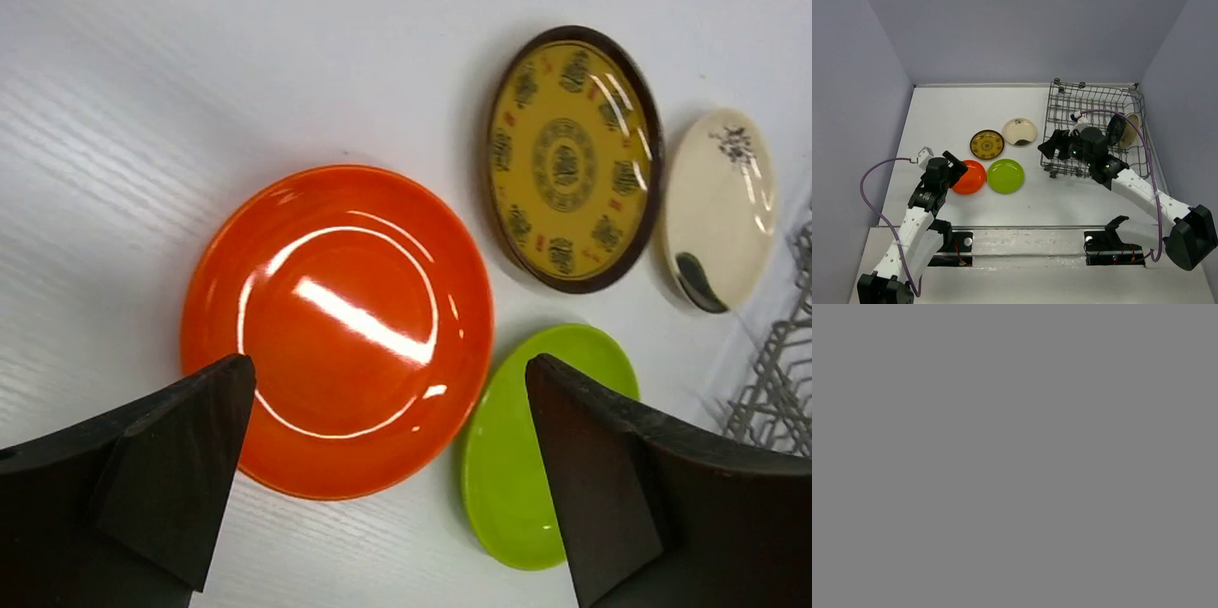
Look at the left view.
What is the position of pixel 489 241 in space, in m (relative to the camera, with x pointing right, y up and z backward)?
(0.043, 0.038, -0.272)

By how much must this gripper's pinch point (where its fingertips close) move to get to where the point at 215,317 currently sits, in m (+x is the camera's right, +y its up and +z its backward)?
(-0.070, 0.014, -0.044)

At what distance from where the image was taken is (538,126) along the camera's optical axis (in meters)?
0.278

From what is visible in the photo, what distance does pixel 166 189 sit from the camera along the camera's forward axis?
19.0 centimetres

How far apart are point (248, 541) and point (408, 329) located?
12.1 centimetres

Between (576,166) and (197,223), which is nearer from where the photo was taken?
(197,223)

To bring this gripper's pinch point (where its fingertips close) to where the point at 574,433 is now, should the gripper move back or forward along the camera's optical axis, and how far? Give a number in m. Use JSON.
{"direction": "back", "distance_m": 0.037}

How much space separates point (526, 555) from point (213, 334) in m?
0.226

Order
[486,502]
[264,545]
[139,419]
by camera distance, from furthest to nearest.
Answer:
1. [486,502]
2. [264,545]
3. [139,419]

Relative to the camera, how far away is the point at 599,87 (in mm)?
298

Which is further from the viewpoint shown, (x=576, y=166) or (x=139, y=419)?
(x=576, y=166)

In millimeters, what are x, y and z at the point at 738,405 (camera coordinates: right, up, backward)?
(287, -83, -430)

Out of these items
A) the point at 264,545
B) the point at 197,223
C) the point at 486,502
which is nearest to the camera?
the point at 197,223

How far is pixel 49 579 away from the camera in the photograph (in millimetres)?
69

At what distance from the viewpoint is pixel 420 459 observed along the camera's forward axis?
0.803ft

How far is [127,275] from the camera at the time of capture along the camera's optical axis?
0.186 meters

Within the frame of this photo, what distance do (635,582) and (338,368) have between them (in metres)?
0.164

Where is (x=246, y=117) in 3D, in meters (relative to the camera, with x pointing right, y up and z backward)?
(-0.067, 0.080, -0.202)

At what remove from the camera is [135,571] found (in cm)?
8.8

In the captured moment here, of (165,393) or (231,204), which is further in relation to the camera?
(231,204)

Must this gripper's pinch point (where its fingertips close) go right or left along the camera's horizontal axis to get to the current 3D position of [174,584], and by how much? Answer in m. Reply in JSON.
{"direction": "left", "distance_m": 0.043}

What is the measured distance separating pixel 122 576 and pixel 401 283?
0.572 ft

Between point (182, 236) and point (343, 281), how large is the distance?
0.069 m

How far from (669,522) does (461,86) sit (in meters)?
0.234

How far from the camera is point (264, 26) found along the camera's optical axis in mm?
202

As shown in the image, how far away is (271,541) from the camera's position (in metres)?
0.224

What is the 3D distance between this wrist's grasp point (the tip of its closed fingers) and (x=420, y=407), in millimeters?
108
